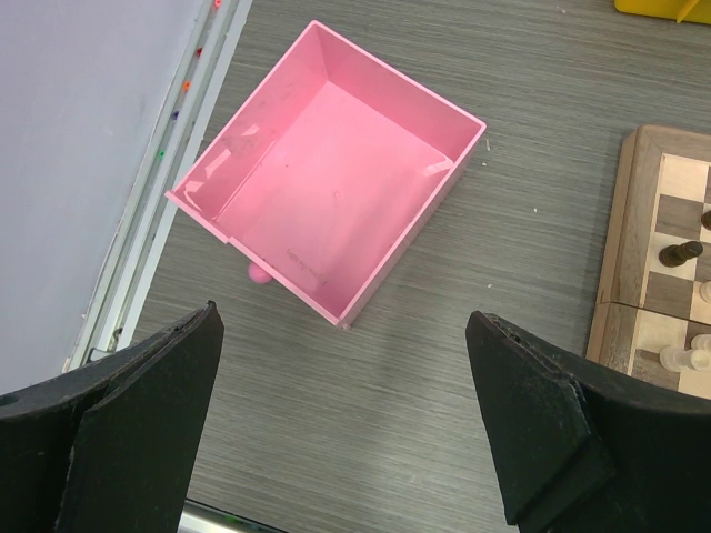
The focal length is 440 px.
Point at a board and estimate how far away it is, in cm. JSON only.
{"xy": [662, 189], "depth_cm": 31.6}
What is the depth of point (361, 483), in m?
0.32
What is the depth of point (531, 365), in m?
0.10
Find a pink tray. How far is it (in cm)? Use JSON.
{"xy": [327, 172], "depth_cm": 36.3}
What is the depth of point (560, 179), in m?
0.35
